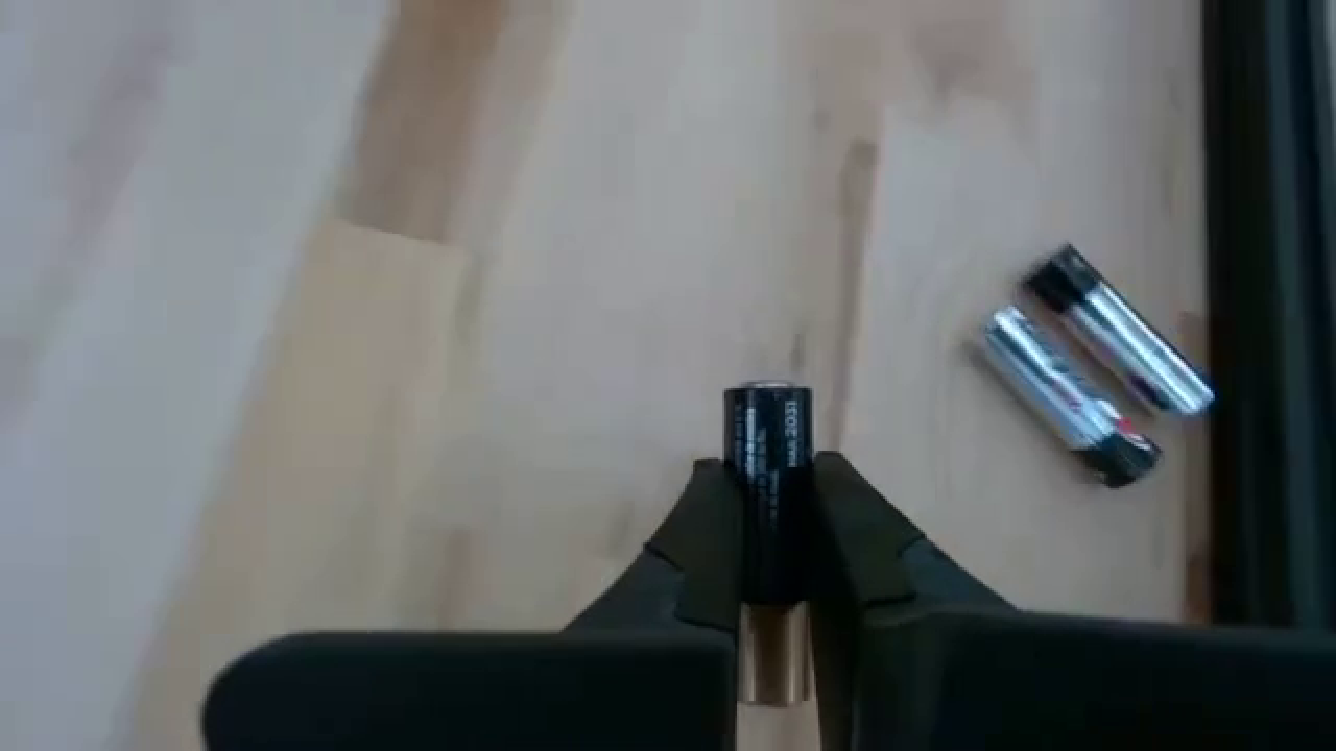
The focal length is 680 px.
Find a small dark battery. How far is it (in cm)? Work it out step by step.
Pixel: (767, 405)
Edge pixels: (768, 382), (768, 603)
Apparent size = 603 − 382 = 221 px
Actual size ≈ 3.1 cm
Depth = focal length × actual size ÷ apparent size = 680 × 3.1 ÷ 221 = 9.5 cm
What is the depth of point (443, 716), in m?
0.035
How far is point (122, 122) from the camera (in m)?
0.157
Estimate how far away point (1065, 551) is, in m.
0.158
